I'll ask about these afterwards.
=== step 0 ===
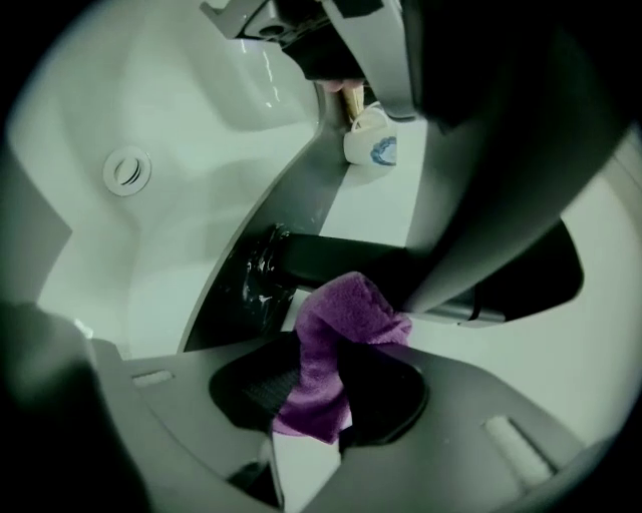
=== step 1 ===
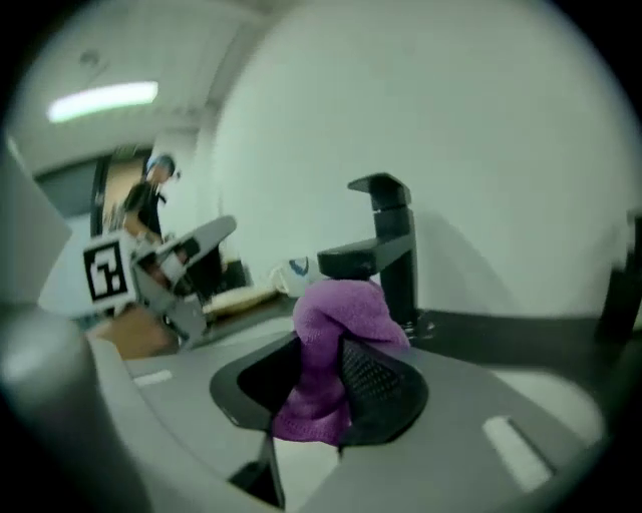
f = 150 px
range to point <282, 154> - 40.2 cm
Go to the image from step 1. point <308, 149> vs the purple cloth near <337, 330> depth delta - 23.2 cm
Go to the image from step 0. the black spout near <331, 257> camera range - 10.6 cm
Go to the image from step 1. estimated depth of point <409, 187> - 19.8 cm
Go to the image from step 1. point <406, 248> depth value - 13.8 cm
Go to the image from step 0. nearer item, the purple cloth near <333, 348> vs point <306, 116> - the purple cloth near <333, 348>
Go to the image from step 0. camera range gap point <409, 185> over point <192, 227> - 10.7 cm
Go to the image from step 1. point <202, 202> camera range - 133.3 cm
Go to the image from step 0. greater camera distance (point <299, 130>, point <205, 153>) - point <299, 130>
